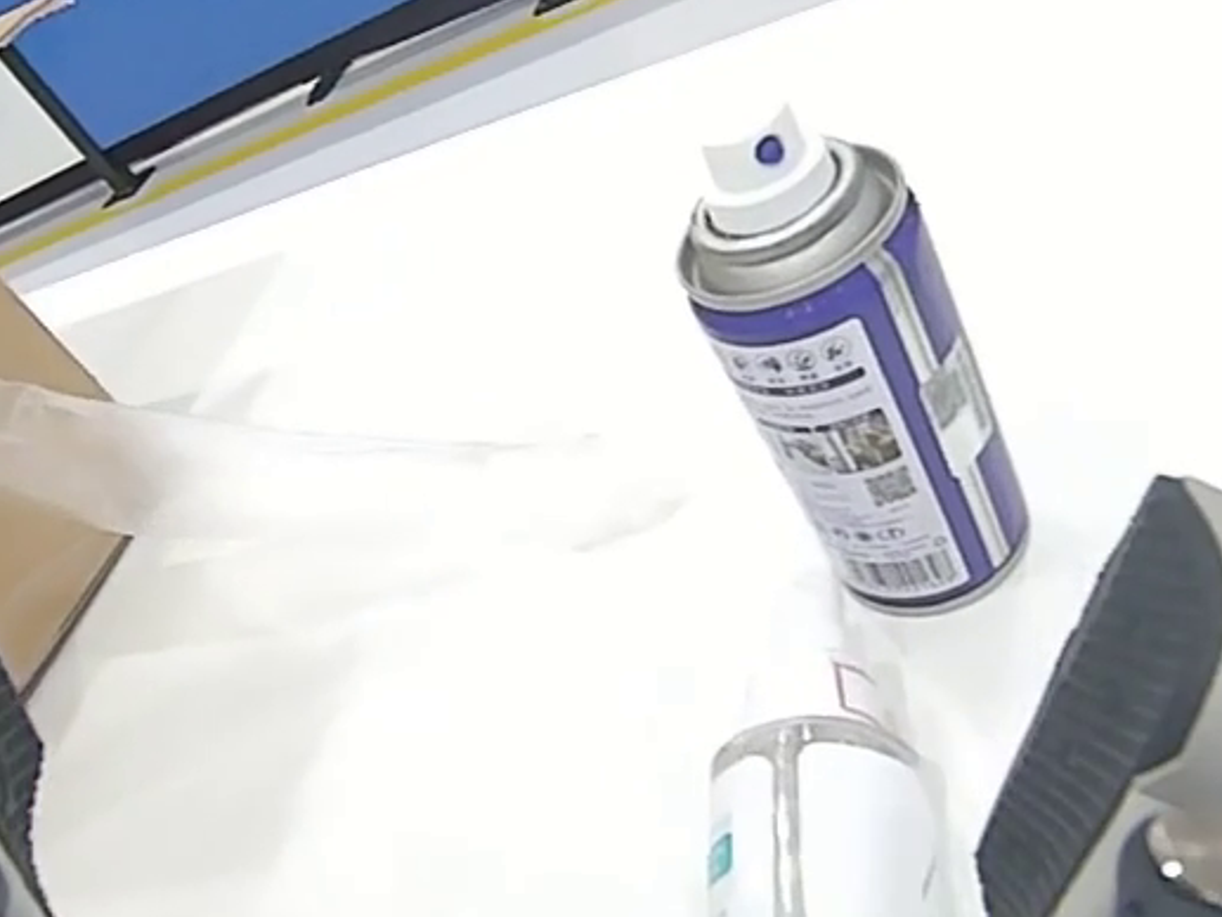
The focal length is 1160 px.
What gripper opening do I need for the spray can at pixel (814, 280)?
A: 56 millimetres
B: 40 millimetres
B
